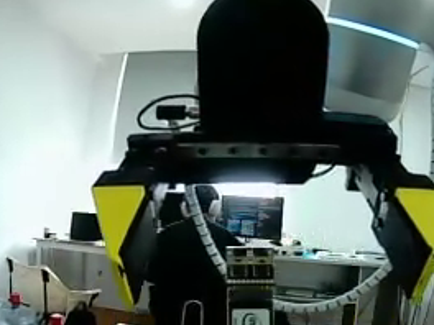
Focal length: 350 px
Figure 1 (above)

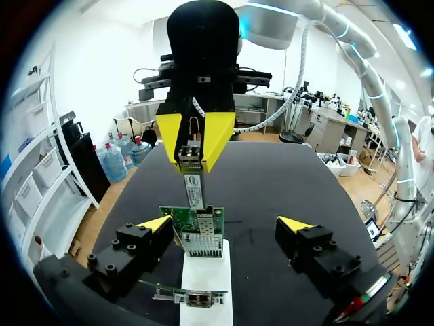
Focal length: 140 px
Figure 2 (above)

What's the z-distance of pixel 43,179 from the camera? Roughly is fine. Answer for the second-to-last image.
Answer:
2.6 m
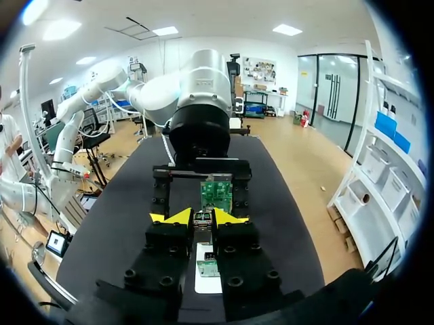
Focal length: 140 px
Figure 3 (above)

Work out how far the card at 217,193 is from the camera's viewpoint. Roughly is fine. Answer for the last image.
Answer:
0.3 m
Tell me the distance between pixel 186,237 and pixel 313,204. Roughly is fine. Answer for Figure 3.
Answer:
1.6 m
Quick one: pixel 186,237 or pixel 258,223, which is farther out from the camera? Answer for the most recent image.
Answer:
pixel 258,223
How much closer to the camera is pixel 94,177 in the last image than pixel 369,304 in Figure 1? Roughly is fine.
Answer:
0.9 m
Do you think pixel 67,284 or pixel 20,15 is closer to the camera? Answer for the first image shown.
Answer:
pixel 20,15
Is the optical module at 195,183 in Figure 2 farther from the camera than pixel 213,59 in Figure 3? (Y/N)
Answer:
N
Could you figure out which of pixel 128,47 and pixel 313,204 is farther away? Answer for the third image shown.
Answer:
pixel 128,47
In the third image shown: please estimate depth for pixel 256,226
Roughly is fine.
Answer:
0.3 m
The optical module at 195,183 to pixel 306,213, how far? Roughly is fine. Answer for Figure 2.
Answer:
0.3 m
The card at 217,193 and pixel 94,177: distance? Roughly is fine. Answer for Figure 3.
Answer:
2.2 m
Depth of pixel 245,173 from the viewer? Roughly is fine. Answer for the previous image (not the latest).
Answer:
0.4 m
